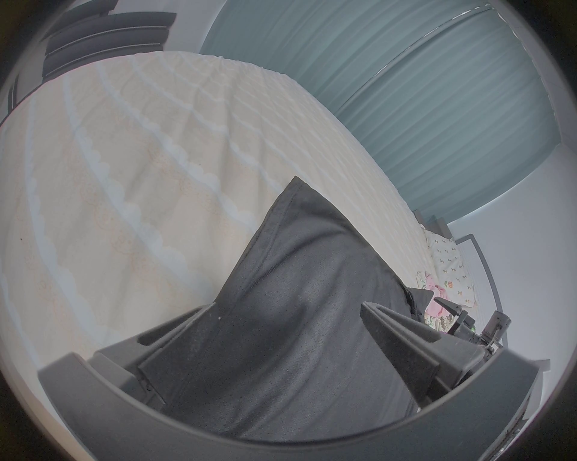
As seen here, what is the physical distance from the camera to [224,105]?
217mm

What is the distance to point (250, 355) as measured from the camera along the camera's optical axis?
101mm

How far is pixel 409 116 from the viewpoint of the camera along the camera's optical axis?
880 millimetres

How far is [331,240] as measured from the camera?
0.221m

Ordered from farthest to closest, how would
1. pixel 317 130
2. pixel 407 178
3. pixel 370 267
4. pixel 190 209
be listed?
1. pixel 407 178
2. pixel 317 130
3. pixel 370 267
4. pixel 190 209

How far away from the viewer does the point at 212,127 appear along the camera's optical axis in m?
0.180

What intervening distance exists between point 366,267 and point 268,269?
196 millimetres

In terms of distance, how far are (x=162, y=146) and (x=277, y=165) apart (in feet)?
0.517

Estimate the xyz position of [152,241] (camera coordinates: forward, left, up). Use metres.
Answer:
(0.098, 0.105, -0.009)

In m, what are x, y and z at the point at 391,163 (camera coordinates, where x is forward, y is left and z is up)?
(1.210, -0.956, 0.619)

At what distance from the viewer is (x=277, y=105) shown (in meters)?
0.367

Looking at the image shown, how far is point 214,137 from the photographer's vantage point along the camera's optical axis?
17.4 cm

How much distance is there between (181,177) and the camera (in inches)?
5.17

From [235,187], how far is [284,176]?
88mm

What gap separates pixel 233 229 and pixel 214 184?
0.052 metres

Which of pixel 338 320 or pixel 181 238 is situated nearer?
pixel 181 238

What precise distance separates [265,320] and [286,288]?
0.038 metres

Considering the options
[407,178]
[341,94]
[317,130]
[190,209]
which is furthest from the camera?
[407,178]

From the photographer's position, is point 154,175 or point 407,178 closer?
point 154,175

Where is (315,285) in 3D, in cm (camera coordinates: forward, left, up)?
(17.0, -3.1, -6.3)

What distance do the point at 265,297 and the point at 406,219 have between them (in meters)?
0.958

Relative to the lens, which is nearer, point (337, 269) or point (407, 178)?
point (337, 269)

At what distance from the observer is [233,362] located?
0.092 m
